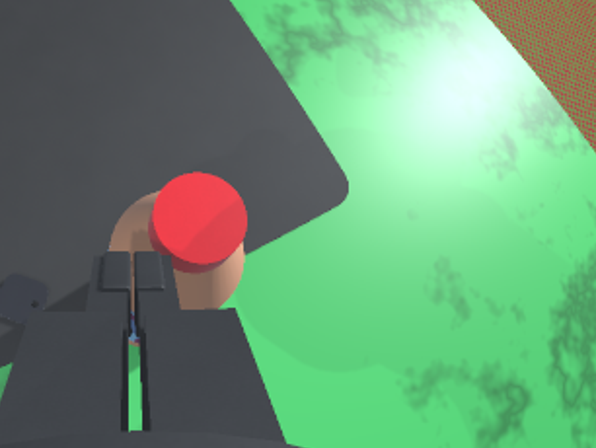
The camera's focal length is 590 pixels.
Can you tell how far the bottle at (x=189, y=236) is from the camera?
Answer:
Around 0.179 m.
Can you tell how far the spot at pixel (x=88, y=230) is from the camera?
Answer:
Around 0.306 m.
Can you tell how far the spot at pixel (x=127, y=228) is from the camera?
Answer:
Around 0.205 m.
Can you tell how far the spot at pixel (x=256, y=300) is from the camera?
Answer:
Around 0.329 m.
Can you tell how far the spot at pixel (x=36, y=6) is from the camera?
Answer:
Around 0.336 m.
